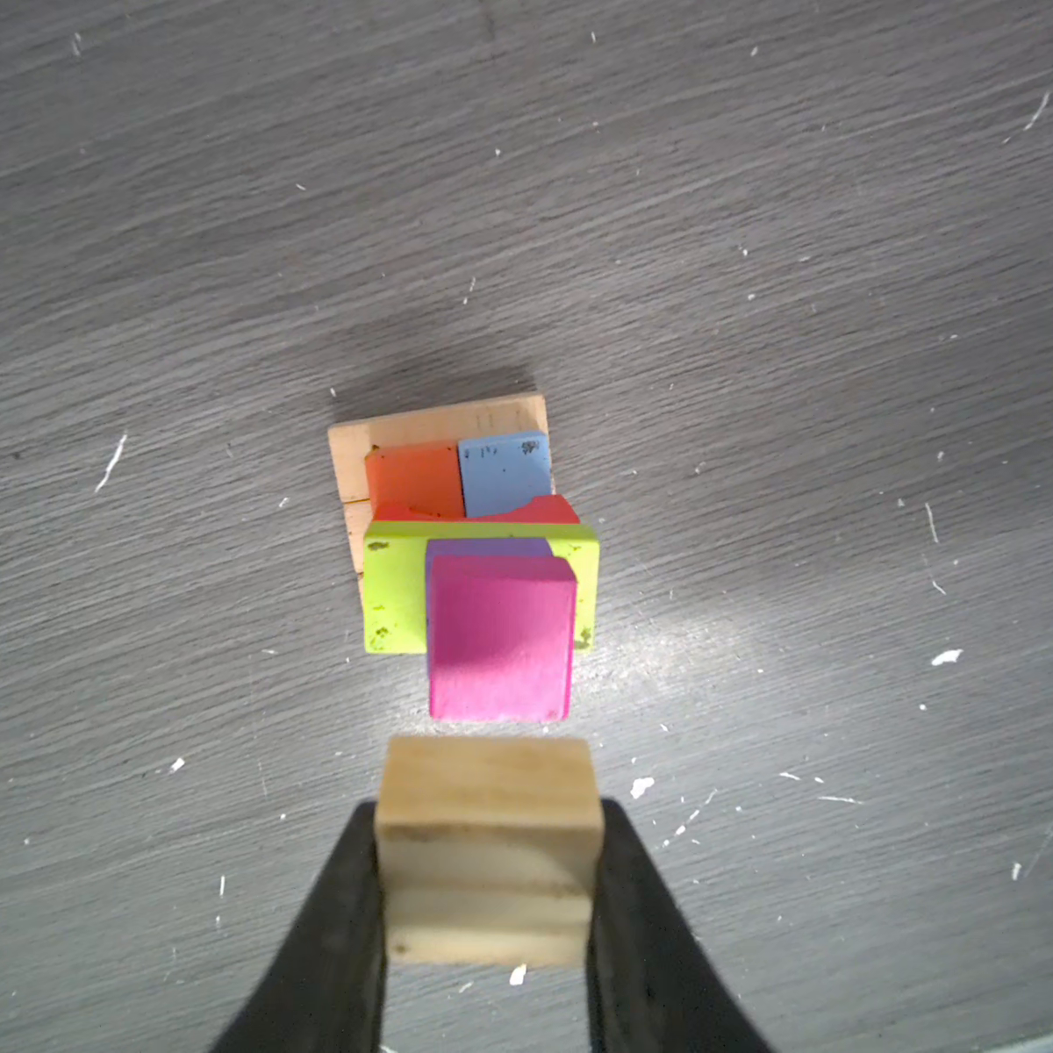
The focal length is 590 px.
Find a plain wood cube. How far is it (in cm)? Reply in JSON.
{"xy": [488, 817], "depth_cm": 7.7}
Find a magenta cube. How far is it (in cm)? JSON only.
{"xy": [499, 601], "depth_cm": 12.1}
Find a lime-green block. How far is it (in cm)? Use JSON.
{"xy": [394, 546], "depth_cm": 14.8}
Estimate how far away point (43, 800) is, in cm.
24.1
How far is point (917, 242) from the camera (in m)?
0.21
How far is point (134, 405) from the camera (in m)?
0.21
